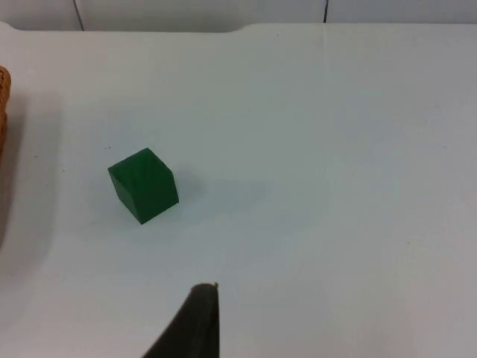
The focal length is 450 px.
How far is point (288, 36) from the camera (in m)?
0.710
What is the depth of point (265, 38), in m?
0.709
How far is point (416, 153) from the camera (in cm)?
53.8
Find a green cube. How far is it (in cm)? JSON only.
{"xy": [143, 180], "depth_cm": 45.6}
